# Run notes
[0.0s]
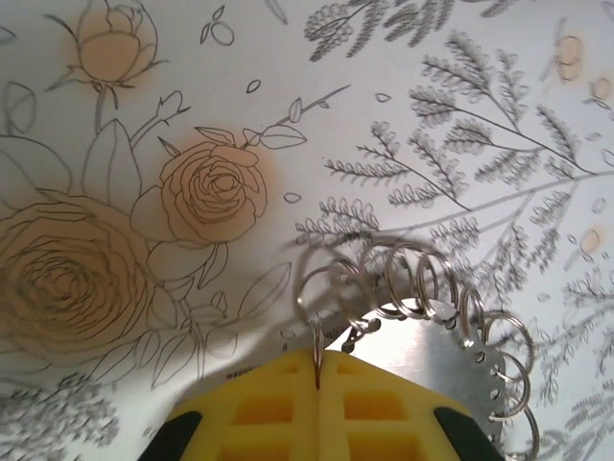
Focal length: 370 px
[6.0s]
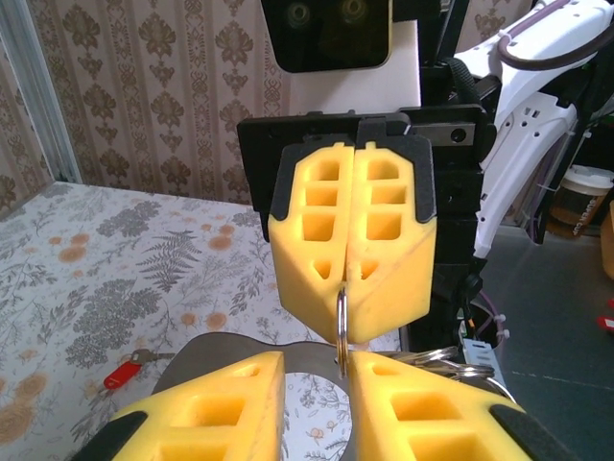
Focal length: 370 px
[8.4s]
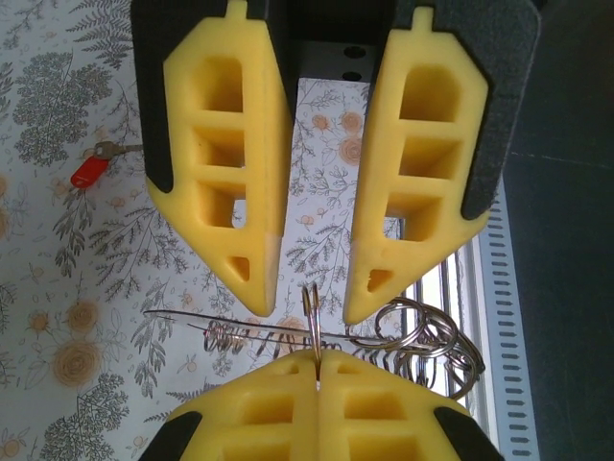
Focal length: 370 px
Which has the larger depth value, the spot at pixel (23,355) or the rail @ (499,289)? Looks like the rail @ (499,289).
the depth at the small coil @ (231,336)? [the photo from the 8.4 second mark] Looks like 36.3 cm.
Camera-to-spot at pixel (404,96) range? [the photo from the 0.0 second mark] That's 10.6 cm.
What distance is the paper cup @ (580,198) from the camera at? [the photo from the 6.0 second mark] About 71.6 cm.
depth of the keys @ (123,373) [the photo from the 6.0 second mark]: 44.1 cm from the camera.
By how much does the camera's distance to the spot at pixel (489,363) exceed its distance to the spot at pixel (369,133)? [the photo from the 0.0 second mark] 3.1 cm, approximately.
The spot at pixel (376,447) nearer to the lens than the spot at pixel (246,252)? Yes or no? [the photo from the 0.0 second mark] yes
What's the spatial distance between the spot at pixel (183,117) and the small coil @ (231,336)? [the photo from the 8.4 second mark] Best guess: 31.8 cm.
